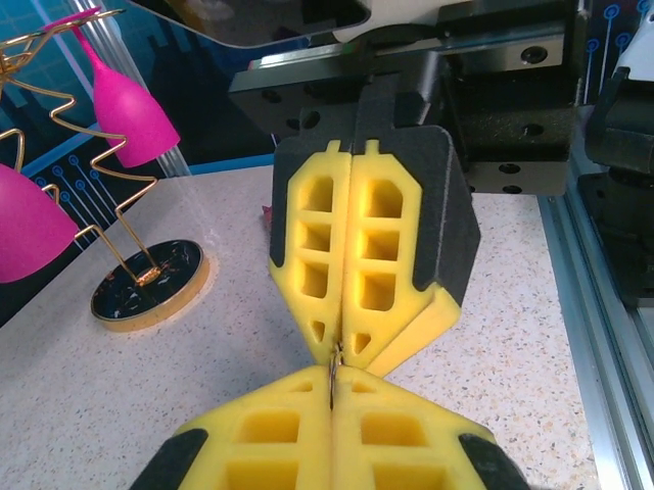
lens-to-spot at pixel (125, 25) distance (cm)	71.7
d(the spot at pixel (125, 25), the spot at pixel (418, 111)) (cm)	82.0
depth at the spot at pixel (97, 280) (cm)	58.8
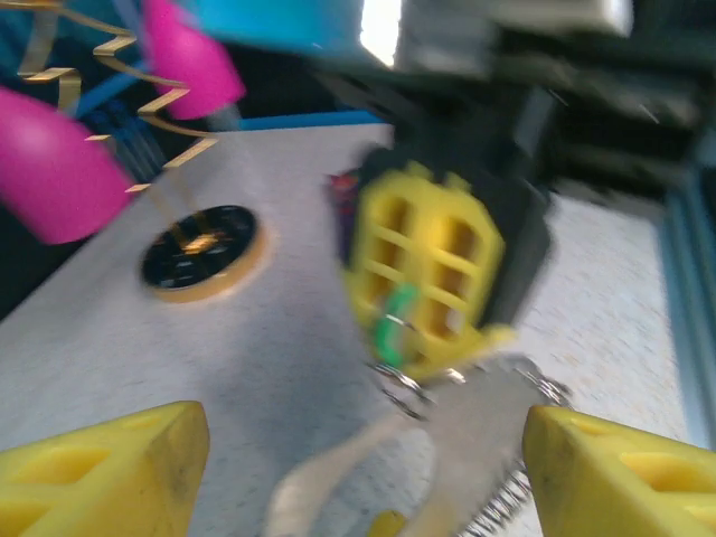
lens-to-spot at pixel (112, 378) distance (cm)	42.3
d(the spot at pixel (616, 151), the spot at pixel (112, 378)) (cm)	45.8
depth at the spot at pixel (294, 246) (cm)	50.9
